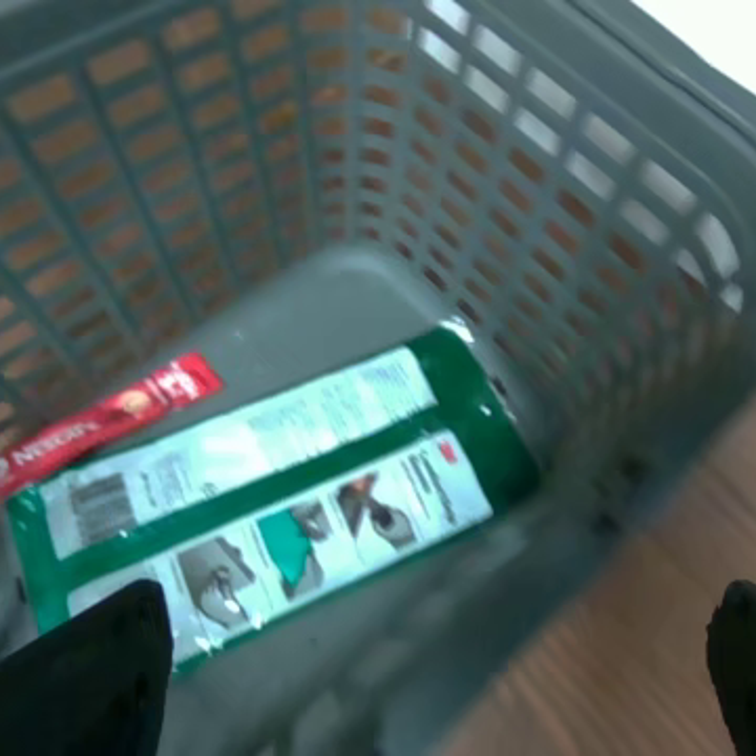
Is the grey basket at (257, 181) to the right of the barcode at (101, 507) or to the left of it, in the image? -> Right.
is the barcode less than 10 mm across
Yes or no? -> No.
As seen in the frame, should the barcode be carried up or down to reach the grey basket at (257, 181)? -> Up.
